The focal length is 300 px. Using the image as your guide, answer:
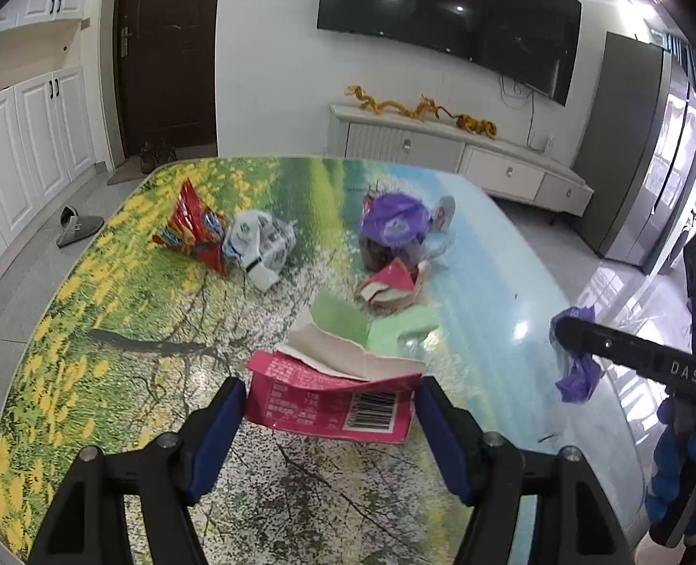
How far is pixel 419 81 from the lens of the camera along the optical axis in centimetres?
128.3

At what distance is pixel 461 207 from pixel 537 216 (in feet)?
5.955

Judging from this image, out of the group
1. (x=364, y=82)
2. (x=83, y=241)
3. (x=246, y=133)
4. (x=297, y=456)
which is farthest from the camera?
(x=246, y=133)

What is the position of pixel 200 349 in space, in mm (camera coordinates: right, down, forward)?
(-106, 47, 190)

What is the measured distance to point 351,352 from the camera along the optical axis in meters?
0.121

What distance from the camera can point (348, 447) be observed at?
0.156m

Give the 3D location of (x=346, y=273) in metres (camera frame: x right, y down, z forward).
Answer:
(-0.002, -0.009, 0.270)

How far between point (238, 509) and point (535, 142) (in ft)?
7.419

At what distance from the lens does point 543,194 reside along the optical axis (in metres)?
1.519

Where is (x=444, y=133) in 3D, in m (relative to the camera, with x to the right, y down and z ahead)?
(0.465, -0.716, 1.236)

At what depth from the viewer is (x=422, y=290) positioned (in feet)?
0.877

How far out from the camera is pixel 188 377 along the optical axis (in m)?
0.172

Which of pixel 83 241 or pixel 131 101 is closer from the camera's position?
pixel 83 241

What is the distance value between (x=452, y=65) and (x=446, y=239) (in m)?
1.512

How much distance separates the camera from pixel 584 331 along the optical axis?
0.139 m

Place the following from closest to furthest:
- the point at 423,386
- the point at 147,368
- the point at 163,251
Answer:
the point at 423,386 → the point at 147,368 → the point at 163,251

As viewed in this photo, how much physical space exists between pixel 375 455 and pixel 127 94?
2.615 metres

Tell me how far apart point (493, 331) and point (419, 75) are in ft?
5.093

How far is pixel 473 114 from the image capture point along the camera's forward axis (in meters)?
1.424

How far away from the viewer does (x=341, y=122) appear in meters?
1.154

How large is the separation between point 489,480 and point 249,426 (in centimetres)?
14.3

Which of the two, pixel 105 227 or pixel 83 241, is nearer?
pixel 105 227

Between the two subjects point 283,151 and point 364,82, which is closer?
point 364,82
